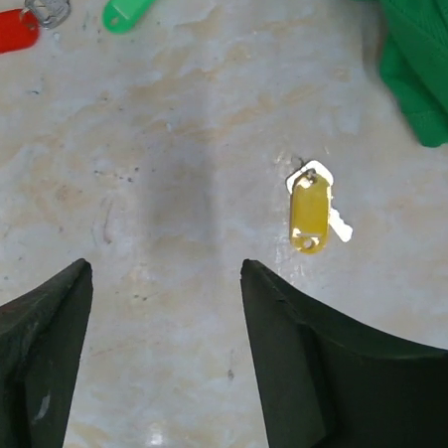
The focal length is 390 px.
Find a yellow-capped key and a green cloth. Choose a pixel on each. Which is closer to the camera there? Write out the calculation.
Yellow-capped key: at (312, 189), depth ≈ 22.8 cm
Green cloth: at (438, 66), depth ≈ 18.0 cm
Depths: 18.0 < 22.8
Closer to the camera: green cloth
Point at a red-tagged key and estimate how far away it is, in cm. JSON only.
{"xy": [7, 31], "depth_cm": 22.6}
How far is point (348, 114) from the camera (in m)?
0.224
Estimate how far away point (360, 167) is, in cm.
22.8
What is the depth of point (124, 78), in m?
0.228
